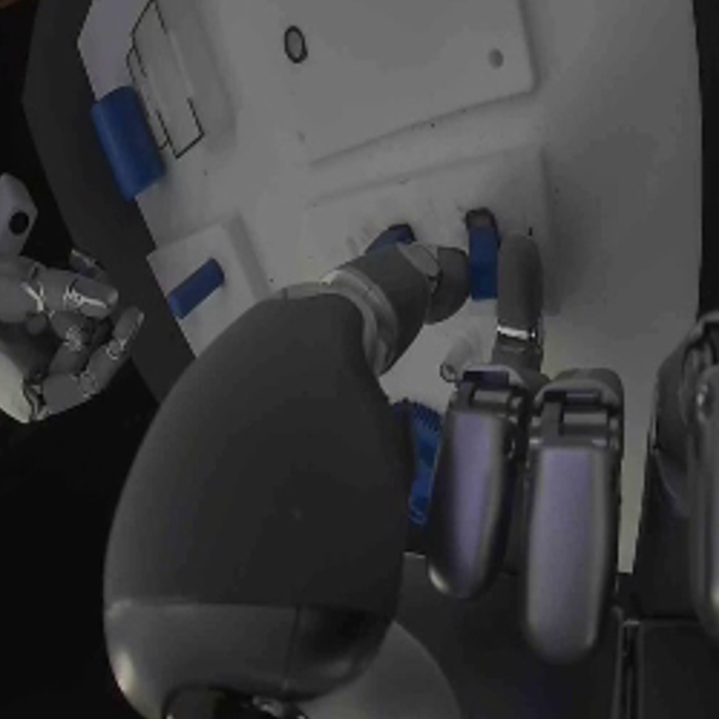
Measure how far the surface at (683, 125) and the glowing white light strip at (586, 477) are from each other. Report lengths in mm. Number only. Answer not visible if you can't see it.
not visible
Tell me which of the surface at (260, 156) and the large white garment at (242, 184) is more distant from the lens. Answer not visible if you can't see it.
not visible
